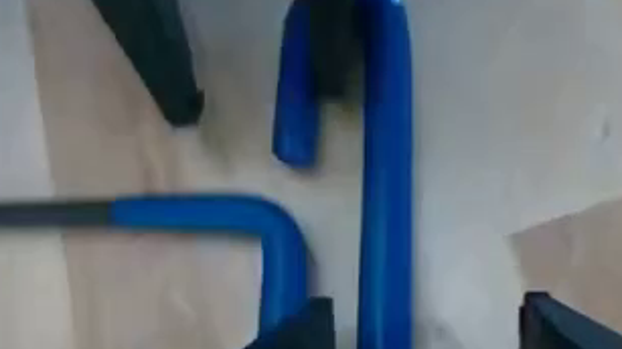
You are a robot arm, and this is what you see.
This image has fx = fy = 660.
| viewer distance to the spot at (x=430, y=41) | 0.141 m |
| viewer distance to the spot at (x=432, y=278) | 0.122 m |
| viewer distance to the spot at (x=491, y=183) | 0.126 m |
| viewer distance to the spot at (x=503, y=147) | 0.129 m |
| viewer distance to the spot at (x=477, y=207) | 0.125 m |
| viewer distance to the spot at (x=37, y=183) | 0.148 m |
